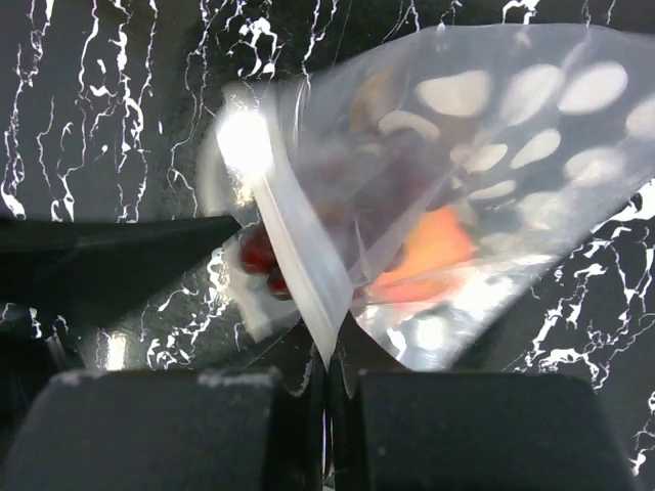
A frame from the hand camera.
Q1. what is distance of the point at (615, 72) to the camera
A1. 272 millimetres from the camera.

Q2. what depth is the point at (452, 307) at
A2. It's roughly 340 millimetres from the lens.

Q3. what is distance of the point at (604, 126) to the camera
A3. About 282 millimetres.

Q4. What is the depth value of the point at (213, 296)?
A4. Maybe 377 millimetres.

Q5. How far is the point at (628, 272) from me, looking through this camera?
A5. Estimated at 310 millimetres.

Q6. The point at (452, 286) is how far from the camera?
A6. Close to 333 millimetres.

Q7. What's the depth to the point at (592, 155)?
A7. Close to 289 millimetres.

